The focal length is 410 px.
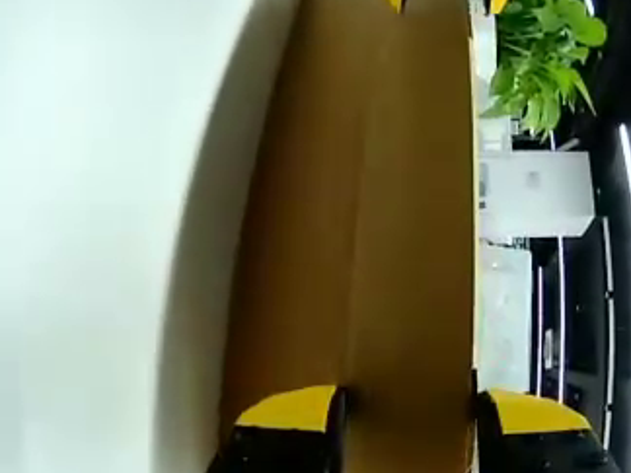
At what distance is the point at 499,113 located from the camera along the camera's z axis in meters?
0.735

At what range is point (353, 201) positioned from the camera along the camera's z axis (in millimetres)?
145

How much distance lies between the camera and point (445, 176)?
13.2 cm

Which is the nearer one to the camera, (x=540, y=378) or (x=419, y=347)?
(x=419, y=347)

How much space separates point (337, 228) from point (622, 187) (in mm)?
4855

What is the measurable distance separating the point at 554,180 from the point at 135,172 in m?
6.176

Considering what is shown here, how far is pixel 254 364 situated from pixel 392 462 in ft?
0.198

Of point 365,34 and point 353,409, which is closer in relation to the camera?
point 353,409

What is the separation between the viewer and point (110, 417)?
0.345 feet

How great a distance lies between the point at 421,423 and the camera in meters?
0.110

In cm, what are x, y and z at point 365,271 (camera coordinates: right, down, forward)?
(1.6, 1.1, 13.3)

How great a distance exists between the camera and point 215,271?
16.0cm

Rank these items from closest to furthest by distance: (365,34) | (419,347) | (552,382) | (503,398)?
(503,398) < (419,347) < (365,34) < (552,382)

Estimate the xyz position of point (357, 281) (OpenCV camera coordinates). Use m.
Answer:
(0.013, 0.015, 0.133)

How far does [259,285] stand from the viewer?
15.4 cm

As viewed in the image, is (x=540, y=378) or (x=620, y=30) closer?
(x=620, y=30)

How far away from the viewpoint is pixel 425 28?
0.517 feet

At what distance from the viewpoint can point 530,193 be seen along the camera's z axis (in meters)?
5.340

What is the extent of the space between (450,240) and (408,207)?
1.9 cm

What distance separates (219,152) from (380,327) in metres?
0.092

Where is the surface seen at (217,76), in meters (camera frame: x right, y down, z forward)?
(-0.042, -0.062, 0.153)

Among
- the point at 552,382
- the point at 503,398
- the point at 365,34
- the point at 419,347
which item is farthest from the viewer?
the point at 552,382

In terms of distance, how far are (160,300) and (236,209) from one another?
0.184 ft
